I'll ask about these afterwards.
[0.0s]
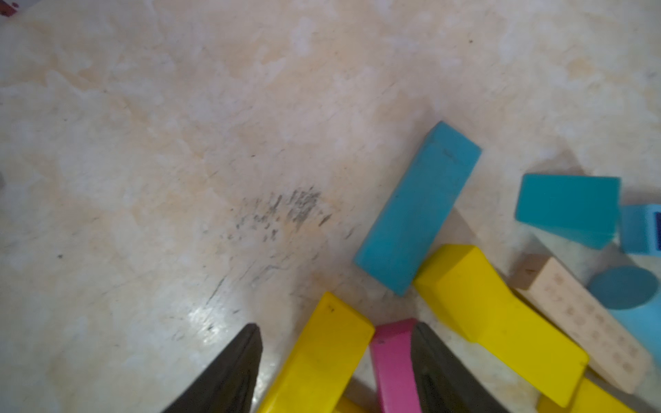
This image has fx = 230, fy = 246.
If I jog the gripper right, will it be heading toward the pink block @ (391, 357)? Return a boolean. true
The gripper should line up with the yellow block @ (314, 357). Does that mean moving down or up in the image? down
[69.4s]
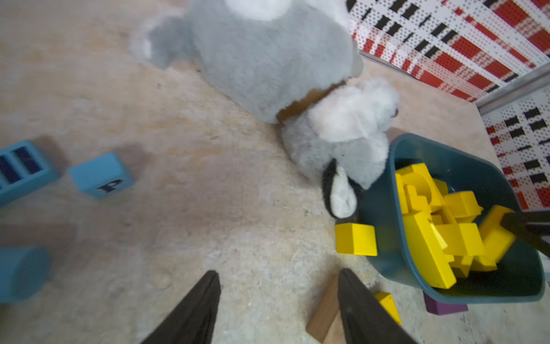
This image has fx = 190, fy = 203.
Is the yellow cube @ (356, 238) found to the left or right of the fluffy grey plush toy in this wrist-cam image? right
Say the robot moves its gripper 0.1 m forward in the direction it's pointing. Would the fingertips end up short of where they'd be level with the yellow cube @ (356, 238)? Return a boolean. false
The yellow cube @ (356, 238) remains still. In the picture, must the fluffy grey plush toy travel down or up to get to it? down
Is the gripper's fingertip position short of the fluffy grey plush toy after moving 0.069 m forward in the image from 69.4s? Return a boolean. true
